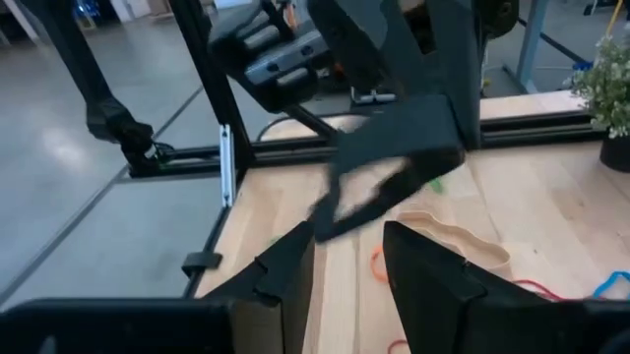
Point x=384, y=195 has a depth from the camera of 0.11 meters.
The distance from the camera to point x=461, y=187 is 0.52 meters.
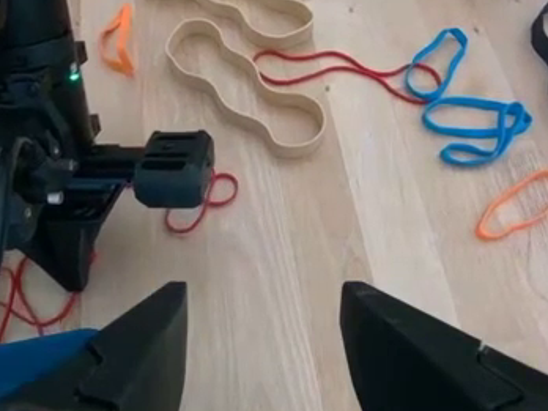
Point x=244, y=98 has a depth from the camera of 0.39 meters.
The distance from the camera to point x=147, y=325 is 0.08 meters.
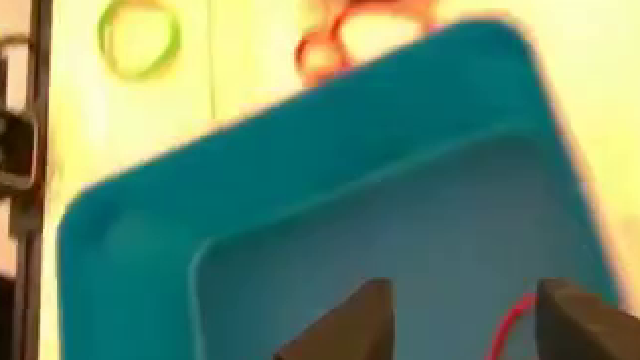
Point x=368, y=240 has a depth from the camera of 0.26 meters.
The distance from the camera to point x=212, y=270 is 0.29 meters.
